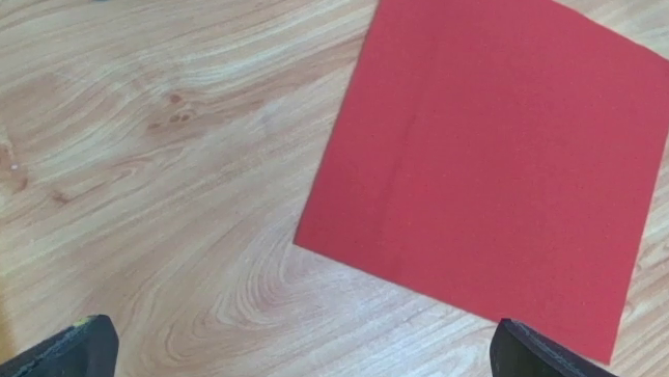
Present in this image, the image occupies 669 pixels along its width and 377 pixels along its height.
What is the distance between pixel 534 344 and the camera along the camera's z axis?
0.124m

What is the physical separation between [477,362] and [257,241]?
142 millimetres

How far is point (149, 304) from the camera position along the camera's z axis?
335 mm

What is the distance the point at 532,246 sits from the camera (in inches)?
15.65

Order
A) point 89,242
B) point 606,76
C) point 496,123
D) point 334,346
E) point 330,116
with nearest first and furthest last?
point 89,242, point 334,346, point 330,116, point 496,123, point 606,76

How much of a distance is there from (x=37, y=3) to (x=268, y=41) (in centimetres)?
12.1

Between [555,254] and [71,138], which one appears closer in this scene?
[71,138]

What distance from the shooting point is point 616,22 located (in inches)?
17.44

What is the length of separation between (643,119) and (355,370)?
243mm

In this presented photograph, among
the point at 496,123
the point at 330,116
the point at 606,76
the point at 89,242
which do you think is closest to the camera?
the point at 89,242

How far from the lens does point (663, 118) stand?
43.9 cm

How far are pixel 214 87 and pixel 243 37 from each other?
0.033 m

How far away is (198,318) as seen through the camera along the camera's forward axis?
0.340 metres

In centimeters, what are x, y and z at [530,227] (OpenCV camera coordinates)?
(11.5, 2.4, 39.9)

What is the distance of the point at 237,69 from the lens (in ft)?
1.216

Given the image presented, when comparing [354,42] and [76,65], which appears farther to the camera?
[354,42]

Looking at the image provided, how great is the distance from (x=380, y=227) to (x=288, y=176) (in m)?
0.058

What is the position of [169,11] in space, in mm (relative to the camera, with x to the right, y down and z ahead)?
(-89, -94, 366)

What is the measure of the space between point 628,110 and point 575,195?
69 millimetres

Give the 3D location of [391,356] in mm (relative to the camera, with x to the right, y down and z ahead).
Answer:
(31, 92, 363)

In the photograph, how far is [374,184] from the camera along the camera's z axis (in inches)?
14.91

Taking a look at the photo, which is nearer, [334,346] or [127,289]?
[127,289]

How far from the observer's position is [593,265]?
1.333 ft
